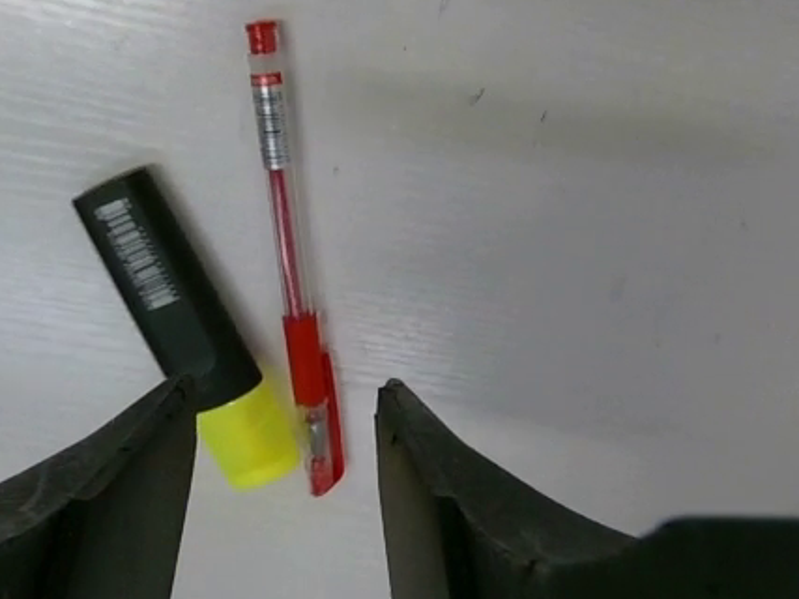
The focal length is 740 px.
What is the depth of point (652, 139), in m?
0.203
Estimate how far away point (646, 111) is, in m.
0.200
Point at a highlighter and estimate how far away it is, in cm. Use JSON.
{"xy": [174, 315], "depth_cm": 21.2}
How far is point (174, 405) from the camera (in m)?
0.127
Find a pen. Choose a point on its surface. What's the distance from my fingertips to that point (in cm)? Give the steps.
Where the fingertips would meet: at (283, 394), depth ≈ 14.9 cm
Pen: at (290, 259), depth ≈ 21.4 cm
Forward = object depth - fingertip depth = 21.4 - 14.9 = 6.5 cm
Right of the fingertips ≈ 0.0 cm
Down from the fingertips ≈ -3.1 cm
Straight-line distance = √(forward² + right² + down²) = √(6.5² + 0.0² + (-3.1)²) = 7.2 cm
